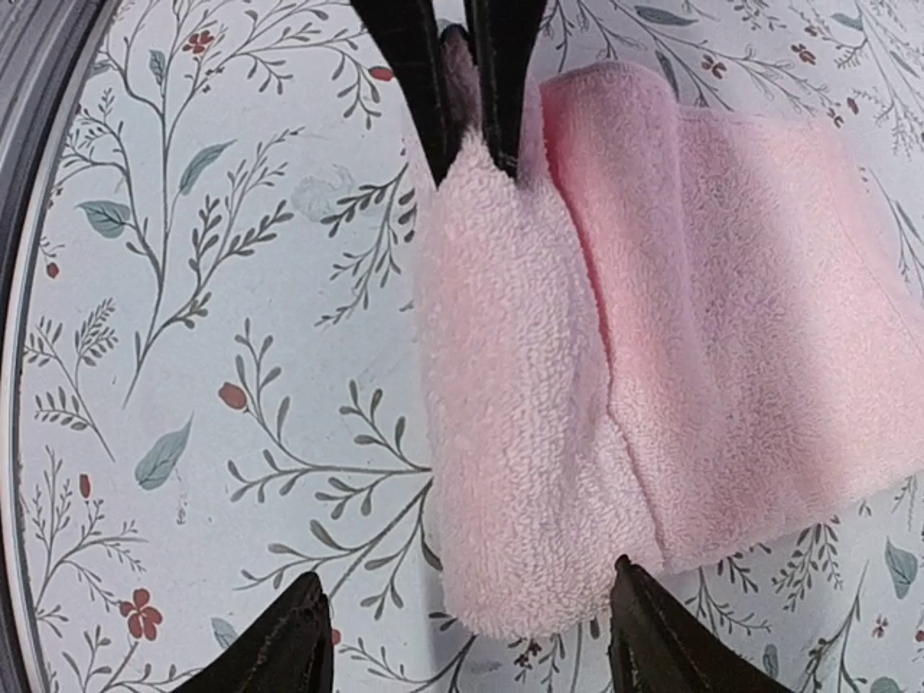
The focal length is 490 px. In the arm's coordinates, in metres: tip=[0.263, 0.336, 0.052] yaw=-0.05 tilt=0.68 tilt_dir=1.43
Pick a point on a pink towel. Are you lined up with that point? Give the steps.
Pink towel: at (672, 325)
Going straight down, the gripper lands at: (468, 585)
Gap right in the picture: about 0.063 m
Gap up in the picture: about 0.064 m
Picture right, in the arm's axes = (cos(yaw), sin(yaw)) = (cos(-0.05), sin(-0.05)) = (0.999, -0.050)
Picture up, in the arm's axes = (-sin(yaw), cos(yaw)) = (0.050, 0.999)
Move = gap right * picture right + gap up * picture up = 0.063 * (0.999, -0.050) + 0.064 * (0.050, 0.999) = (0.066, 0.061) m
Goal = tip + move = (0.263, 0.336) + (0.066, 0.061) = (0.329, 0.397) m
Length of the move = sqrt(0.066^2 + 0.061^2) = 0.090 m
Lined up (within 0.02 m)? 0.090 >= 0.02, so no
